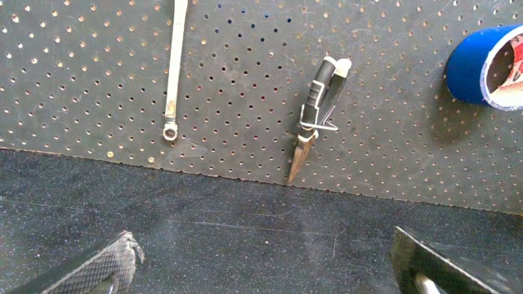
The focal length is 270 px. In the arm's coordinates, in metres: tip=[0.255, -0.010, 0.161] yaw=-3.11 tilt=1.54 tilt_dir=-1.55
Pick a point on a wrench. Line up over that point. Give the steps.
Wrench: at (174, 66)
Going straight down, the gripper lands: below the picture
Offset right in the picture ≈ -0.111 m
Offset up in the picture ≈ 0.244 m
Picture right, in the arm's axes = (cos(yaw), sin(yaw)) = (cos(-3.11), sin(-3.11)) = (-1.000, -0.032)
Picture up, in the arm's axes = (-sin(yaw), cos(yaw)) = (0.032, -1.000)
Move = offset right × picture right + offset up × picture up = -0.111 × (-1.000, -0.032) + 0.244 × (0.032, -1.000) = (0.119, -0.240) m
Goal = tip + move = (0.255, -0.010) + (0.119, -0.240) = (0.374, -0.250) m
Length of the move = √(0.119² + (-0.240)²) = 0.268 m
Lined up before moving (within 0.02 m)? 0.268 ≥ 0.02, so no
